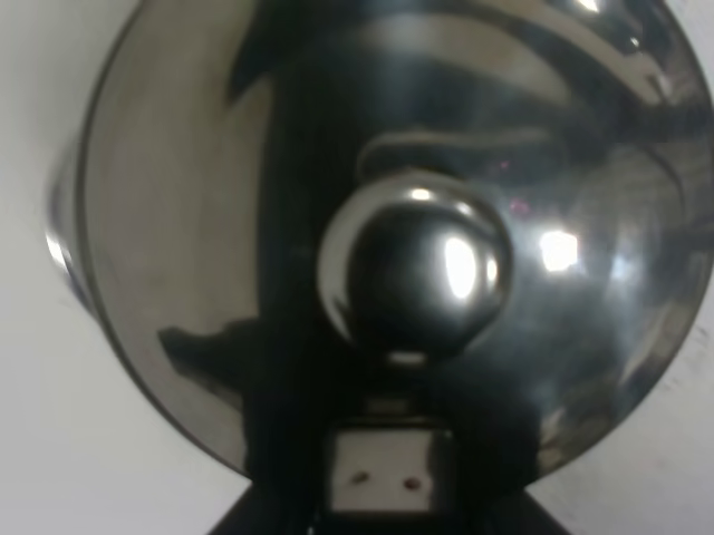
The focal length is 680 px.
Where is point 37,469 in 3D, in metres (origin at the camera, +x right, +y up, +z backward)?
(-0.171, -0.111, -0.368)

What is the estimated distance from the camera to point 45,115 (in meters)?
0.288

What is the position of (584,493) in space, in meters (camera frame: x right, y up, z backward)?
(0.084, -0.085, -0.254)

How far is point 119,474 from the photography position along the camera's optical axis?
34.4 centimetres

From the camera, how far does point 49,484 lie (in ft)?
1.210

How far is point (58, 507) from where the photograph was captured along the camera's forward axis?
375 millimetres

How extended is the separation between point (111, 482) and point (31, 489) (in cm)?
6.2

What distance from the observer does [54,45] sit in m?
0.274

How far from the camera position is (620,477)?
0.246 meters

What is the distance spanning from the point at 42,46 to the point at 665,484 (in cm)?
29.0

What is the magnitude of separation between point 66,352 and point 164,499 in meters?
0.088

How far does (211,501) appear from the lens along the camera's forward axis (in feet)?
1.073

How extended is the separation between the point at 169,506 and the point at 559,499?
19.1 centimetres

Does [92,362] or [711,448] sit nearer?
[711,448]

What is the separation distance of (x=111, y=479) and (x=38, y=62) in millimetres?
204

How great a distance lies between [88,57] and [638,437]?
0.251m

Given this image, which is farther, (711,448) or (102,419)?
(102,419)

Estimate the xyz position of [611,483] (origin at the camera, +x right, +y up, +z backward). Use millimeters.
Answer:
(93, -80, -248)

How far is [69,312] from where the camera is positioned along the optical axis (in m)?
0.314

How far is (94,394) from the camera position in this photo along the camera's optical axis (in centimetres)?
32.6
